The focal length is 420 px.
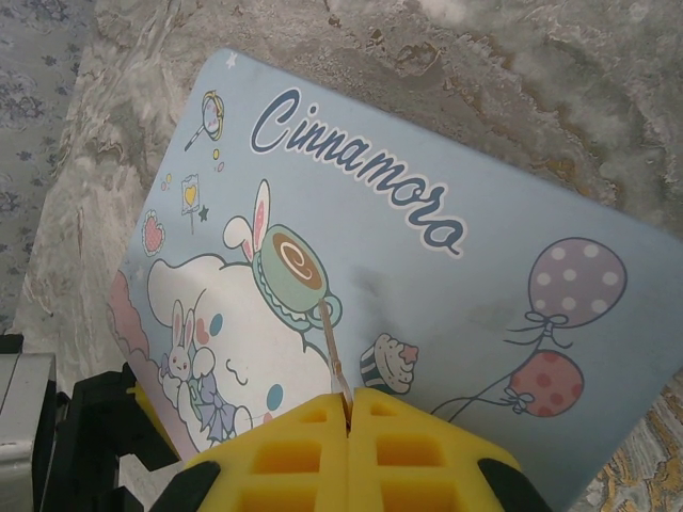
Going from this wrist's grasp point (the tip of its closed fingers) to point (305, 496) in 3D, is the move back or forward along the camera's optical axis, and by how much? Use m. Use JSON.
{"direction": "back", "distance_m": 0.035}

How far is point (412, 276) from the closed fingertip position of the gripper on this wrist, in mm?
34

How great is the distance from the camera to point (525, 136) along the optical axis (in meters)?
0.160

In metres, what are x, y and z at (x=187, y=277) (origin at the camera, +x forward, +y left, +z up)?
(0.151, 0.056, -0.008)

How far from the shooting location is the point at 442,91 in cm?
18.4

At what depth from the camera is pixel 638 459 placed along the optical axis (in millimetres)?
127

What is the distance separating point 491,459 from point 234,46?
297mm

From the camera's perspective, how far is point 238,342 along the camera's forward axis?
0.427 ft

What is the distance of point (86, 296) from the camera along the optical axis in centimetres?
36.8

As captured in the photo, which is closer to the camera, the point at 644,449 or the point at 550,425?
the point at 550,425

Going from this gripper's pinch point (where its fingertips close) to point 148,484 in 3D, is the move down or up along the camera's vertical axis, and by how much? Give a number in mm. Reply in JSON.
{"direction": "down", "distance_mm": 118}

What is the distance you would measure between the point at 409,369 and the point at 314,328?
3.0cm

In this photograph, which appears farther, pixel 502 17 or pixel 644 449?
pixel 502 17

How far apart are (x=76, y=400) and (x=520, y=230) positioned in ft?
0.650

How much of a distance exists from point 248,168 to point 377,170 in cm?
5.0

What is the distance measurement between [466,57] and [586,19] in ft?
0.148

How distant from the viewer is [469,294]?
3.45 inches

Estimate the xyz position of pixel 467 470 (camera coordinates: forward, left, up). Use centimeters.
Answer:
(6.0, -1.8, -3.1)

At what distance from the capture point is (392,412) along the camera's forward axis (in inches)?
3.17

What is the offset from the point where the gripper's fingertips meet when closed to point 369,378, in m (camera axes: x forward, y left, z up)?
(0.007, -0.005, 0.006)

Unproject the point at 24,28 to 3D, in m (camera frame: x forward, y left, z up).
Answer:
(0.464, 0.358, 0.256)

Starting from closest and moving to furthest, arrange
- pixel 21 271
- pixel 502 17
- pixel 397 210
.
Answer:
1. pixel 397 210
2. pixel 502 17
3. pixel 21 271

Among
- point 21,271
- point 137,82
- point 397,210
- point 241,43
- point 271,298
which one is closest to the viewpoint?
point 397,210

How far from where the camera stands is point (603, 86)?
0.478ft

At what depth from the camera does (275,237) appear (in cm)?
12.5

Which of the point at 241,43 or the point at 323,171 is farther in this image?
the point at 241,43

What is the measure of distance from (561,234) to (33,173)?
1.997 feet
